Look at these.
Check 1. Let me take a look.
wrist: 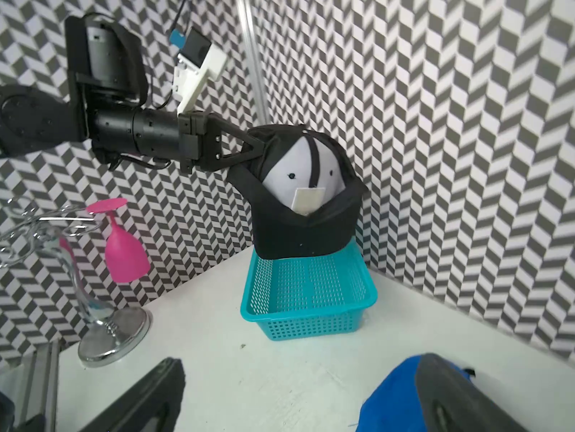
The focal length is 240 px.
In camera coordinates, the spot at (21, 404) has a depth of 17 inches.
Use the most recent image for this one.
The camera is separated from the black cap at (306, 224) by 15 inches.
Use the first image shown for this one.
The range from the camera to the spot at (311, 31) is 22 inches.
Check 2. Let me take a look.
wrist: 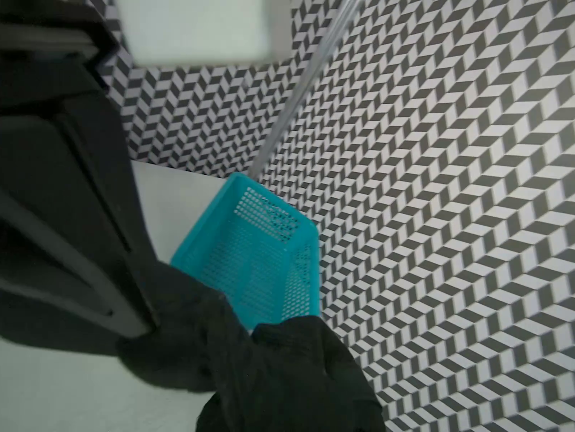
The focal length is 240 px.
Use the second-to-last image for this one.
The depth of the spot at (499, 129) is 15 inches.
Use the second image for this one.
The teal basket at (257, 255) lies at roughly 24 inches from the camera.
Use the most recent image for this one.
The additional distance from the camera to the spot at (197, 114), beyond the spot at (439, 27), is 5 inches.
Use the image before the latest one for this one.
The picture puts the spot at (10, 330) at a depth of 20 inches.
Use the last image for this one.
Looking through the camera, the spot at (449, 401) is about 16 inches away.
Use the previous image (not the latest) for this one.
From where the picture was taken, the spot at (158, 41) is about 22 inches away.
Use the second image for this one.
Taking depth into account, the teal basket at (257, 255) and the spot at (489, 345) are 18 inches apart.
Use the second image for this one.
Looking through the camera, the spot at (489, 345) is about 15 inches away.
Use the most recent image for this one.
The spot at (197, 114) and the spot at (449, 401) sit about 30 inches from each other.
